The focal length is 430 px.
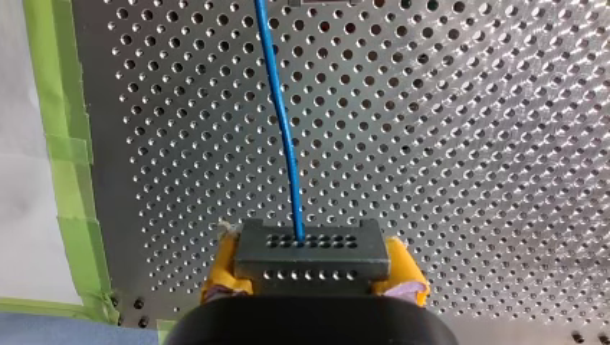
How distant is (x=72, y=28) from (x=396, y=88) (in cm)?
26.8

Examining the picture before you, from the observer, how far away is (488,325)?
0.487 m

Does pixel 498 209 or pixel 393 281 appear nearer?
pixel 393 281

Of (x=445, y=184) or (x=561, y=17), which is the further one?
(x=445, y=184)

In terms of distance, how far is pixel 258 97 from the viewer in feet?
1.218

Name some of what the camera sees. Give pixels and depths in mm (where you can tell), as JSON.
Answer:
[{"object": "blue cable", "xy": [282, 121]}, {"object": "dark connector", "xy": [311, 249], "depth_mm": 129}]

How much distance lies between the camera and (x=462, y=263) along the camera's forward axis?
0.447m

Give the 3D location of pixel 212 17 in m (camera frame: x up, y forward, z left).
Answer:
(0.131, 0.342, 0.074)

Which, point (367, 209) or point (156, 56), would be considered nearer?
point (156, 56)

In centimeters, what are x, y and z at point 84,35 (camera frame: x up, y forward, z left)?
(12.2, 35.4, 18.1)

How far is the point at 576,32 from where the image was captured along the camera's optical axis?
33.3 centimetres

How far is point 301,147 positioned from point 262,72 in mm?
74

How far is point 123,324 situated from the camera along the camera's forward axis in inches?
20.32

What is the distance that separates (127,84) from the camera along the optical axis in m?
0.373

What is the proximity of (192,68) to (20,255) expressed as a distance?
0.303m

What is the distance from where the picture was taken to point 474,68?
350mm

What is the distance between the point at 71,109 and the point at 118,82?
0.055m

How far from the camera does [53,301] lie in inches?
20.25
